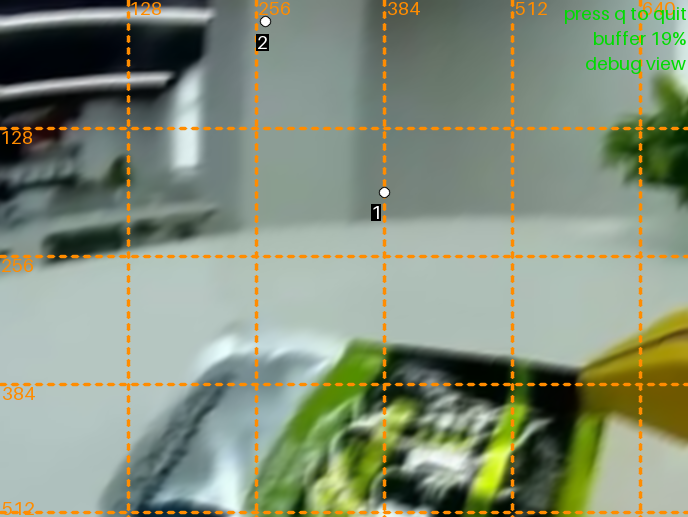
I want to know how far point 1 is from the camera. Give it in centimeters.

I'd estimate 391.5 cm.

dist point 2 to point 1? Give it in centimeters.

My estimate is 162.9 cm.

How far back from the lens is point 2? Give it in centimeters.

269.1 cm.

